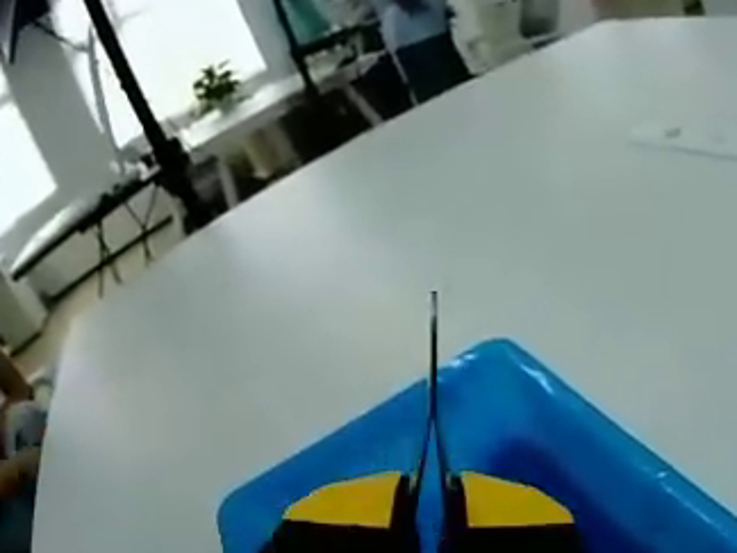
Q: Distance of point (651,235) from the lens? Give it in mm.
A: Roughly 253 mm
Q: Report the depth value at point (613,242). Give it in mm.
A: Roughly 266 mm
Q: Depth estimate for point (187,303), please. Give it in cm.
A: Roughly 45.9 cm
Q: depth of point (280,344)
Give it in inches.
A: Roughly 12.9 in
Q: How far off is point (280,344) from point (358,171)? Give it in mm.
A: Roughly 315 mm
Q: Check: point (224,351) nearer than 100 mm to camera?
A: No
